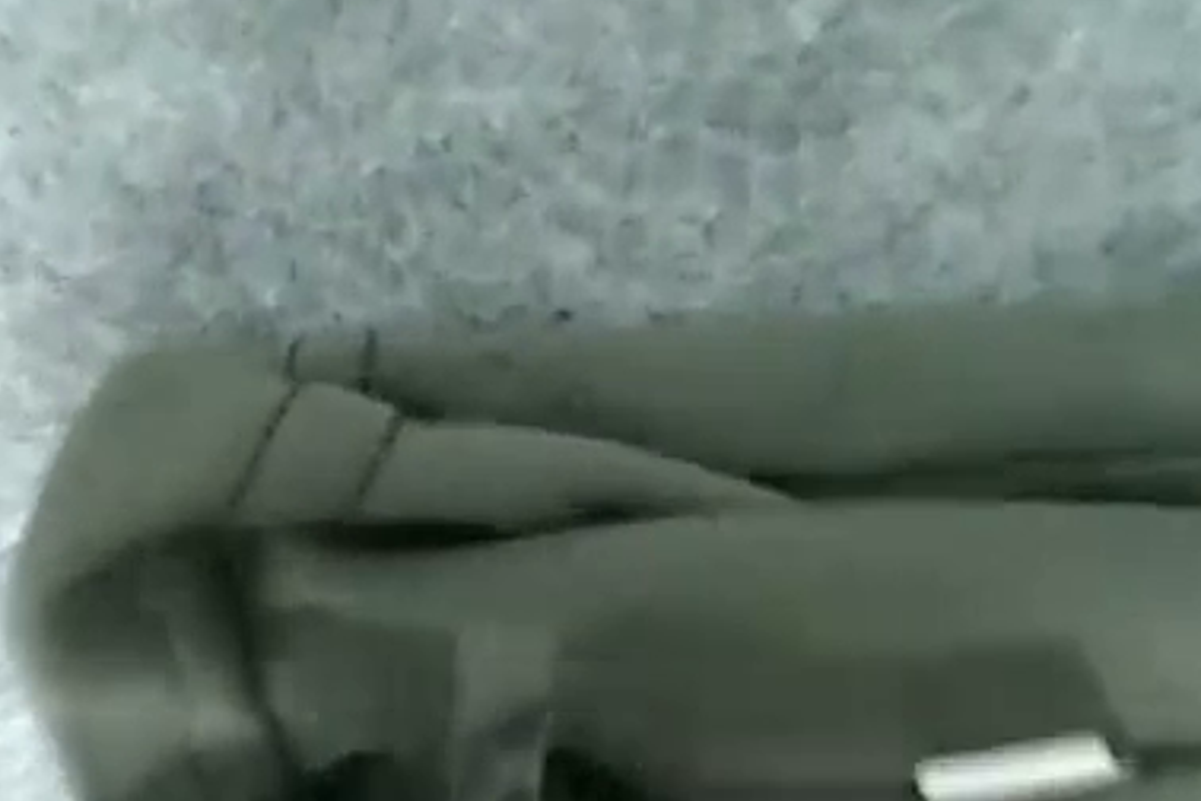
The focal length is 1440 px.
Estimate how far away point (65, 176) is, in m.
0.13
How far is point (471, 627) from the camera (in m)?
0.13
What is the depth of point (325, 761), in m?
0.13
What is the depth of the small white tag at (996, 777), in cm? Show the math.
Actual size: about 1.7 cm
Endpoints: (920, 790), (1121, 757)
Size in the image = sqrt((1121 - 920)^2 + (790 - 757)^2) = 204 px
Distance = focal length * actual size / size in the image = 1440 * 1.7 / 204 = 12.0 cm
